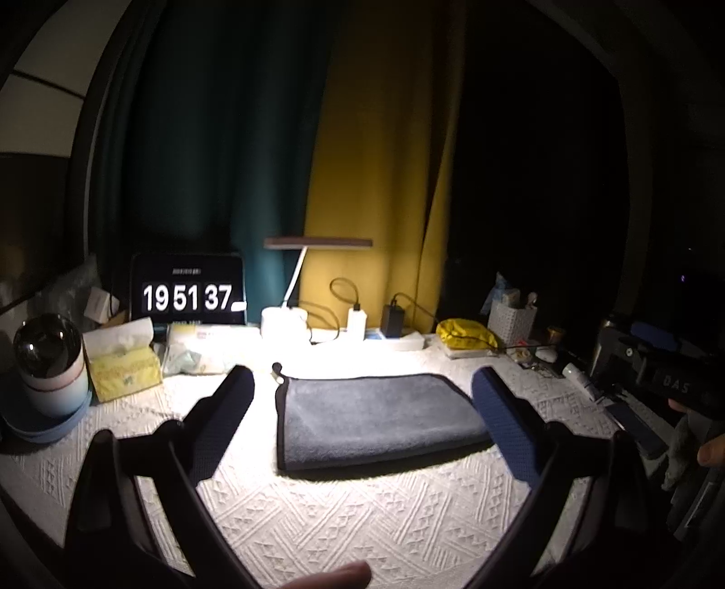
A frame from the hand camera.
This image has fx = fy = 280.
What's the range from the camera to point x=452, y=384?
Approximately 458 mm.
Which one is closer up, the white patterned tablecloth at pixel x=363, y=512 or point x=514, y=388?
The white patterned tablecloth at pixel x=363, y=512.
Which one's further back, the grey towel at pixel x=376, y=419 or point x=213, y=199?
Point x=213, y=199.
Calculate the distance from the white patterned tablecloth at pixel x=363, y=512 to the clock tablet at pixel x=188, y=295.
Approximately 486 mm.
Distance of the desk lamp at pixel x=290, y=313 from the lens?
Approximately 549 mm.
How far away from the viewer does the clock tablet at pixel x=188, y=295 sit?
Approximately 480 mm.
